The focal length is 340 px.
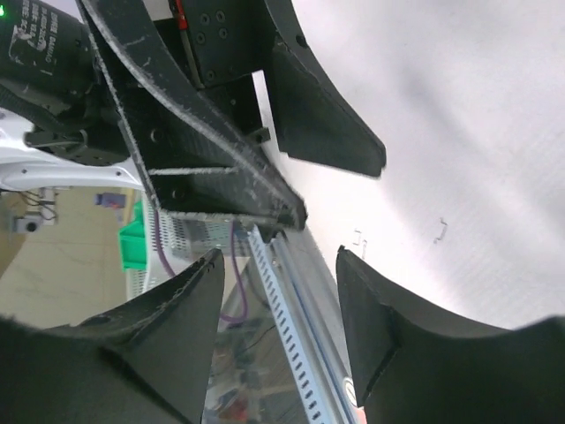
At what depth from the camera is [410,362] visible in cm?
6.3

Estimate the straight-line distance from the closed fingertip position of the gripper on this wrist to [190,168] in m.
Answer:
0.055

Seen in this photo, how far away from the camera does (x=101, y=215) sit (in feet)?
8.501

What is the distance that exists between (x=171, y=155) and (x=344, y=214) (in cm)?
21.2

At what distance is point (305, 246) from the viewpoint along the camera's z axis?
39.5 cm

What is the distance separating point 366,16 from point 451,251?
0.805 ft

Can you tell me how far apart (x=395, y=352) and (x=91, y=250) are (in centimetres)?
271.1

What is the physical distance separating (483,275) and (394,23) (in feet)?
0.752

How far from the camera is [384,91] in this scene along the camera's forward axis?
0.309 m

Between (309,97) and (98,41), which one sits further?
(309,97)

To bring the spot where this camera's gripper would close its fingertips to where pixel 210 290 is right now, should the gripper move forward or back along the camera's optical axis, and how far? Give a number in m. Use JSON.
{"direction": "back", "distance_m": 0.032}

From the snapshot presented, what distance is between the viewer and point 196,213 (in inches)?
6.42

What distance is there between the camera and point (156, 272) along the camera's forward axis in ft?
2.160

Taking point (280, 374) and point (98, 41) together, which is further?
point (280, 374)

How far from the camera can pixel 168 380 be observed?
2.98 inches

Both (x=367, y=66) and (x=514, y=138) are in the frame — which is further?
(x=367, y=66)

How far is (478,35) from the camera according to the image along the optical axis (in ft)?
0.774

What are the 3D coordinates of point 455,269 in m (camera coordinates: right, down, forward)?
(0.119, 0.038, 0.236)

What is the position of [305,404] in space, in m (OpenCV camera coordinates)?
(0.023, 0.206, 0.372)

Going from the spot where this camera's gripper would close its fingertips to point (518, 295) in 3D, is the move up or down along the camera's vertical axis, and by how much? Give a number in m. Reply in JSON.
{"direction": "down", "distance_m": 0.030}

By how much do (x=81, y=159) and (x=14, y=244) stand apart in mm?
678

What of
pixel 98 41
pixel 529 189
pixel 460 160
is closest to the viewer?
pixel 98 41

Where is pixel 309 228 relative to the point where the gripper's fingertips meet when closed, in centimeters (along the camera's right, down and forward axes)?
(3.1, -0.2, 24.3)

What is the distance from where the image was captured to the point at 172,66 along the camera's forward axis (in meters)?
0.136

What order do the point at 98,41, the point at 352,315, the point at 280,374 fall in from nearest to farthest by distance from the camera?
the point at 352,315 < the point at 98,41 < the point at 280,374

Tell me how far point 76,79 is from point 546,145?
0.904 ft

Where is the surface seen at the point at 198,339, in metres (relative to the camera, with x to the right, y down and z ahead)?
(-0.025, 0.037, 0.100)
